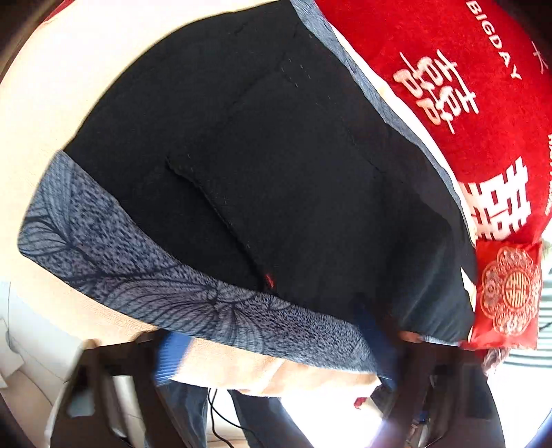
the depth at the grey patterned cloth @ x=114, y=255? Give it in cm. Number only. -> 6.9
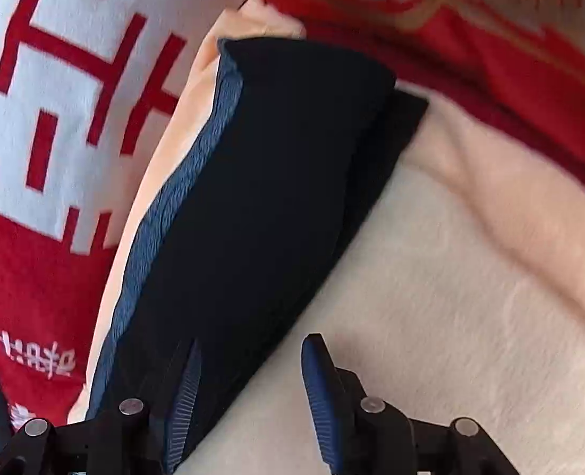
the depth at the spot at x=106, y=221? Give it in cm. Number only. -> 30.1
